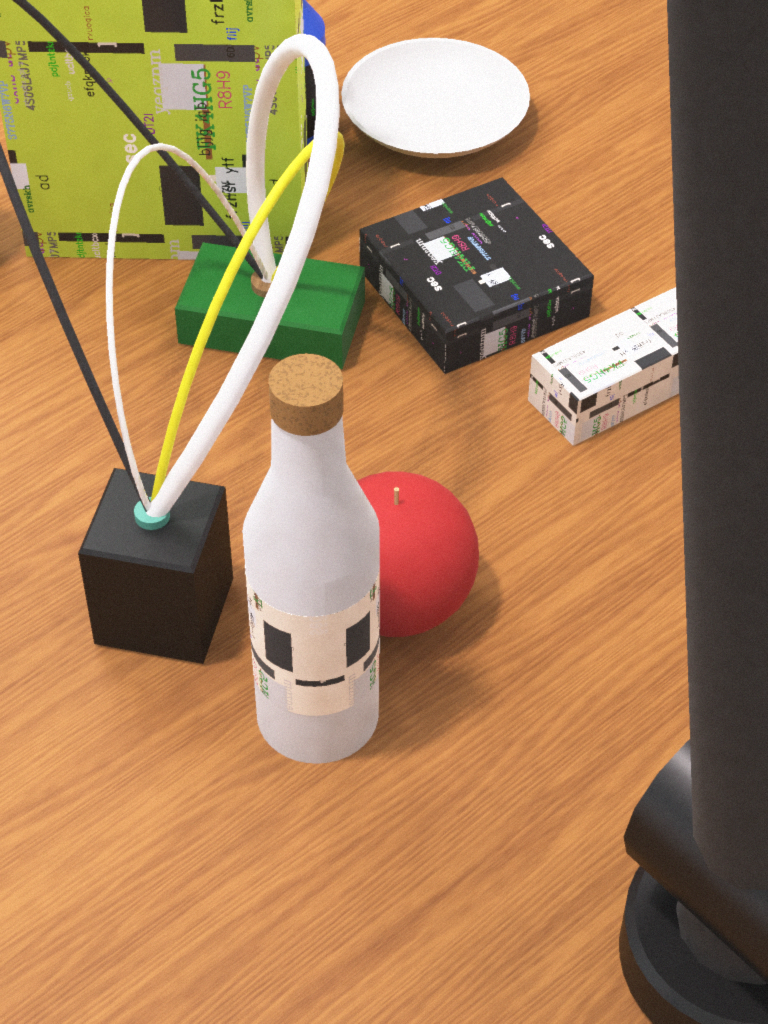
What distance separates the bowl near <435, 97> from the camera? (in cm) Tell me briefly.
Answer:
Estimated at 127.1 centimeters.
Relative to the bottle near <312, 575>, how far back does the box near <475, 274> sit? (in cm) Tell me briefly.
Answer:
28.6 centimeters behind.
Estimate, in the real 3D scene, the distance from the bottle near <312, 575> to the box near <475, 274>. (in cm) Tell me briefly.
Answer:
It comes to 33.9 centimeters.
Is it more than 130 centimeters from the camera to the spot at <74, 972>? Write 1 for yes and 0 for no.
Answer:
0
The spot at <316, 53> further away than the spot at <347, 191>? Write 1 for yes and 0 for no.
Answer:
0
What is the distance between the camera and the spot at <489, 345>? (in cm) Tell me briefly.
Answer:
About 110.9 centimeters.
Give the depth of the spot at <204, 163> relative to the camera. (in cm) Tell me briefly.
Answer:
111.4 centimeters, roughly.
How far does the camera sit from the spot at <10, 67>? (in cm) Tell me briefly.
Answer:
Estimated at 106.7 centimeters.
